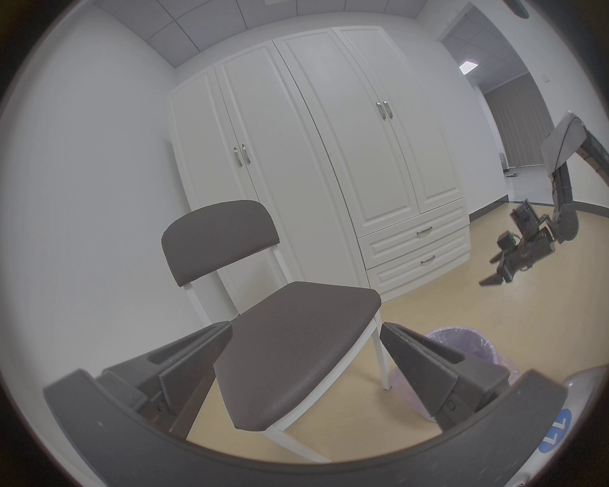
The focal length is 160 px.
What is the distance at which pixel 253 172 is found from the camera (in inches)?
30.12

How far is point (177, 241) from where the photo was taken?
41.2cm

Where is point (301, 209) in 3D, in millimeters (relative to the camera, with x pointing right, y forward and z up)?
(-16, 802, 172)

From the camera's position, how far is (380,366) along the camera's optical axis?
1.336 ft

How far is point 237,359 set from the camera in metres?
0.288

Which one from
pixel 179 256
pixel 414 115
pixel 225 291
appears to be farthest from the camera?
pixel 225 291

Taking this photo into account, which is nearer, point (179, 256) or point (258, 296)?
point (179, 256)

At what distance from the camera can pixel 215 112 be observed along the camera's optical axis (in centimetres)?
68.8

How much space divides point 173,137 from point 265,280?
1.028 m

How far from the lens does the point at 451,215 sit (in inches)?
30.69

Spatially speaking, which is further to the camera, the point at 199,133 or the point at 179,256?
the point at 199,133

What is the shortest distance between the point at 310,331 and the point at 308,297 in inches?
5.68

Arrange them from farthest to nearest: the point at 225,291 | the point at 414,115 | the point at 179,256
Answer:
the point at 225,291 > the point at 414,115 > the point at 179,256

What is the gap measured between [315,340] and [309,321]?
0.066 metres

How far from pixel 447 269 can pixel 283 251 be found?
1.058 m

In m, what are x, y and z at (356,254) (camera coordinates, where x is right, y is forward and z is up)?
(0.274, 0.846, -0.056)

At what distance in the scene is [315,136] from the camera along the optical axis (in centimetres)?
72.4

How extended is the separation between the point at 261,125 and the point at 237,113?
170 millimetres

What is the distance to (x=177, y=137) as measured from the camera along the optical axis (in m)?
0.713

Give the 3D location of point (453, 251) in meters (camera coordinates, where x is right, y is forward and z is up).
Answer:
(0.959, 0.829, -0.048)

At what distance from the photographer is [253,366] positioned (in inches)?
10.10

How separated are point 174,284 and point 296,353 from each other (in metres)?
0.868
